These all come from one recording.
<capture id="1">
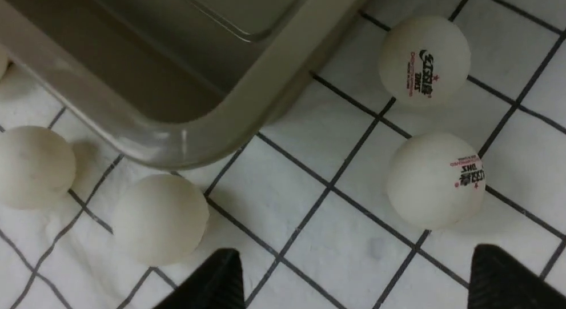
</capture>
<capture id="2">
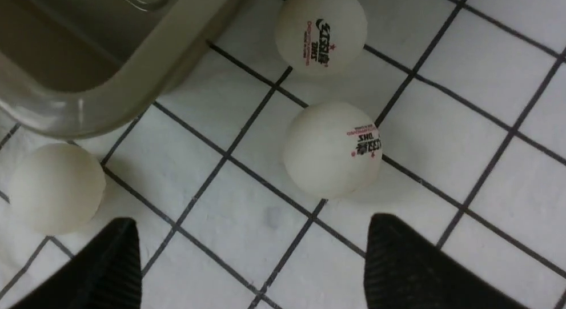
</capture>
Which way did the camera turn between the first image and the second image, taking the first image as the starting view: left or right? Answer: right
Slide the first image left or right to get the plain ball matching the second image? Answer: left
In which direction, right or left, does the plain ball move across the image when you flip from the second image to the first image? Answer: right
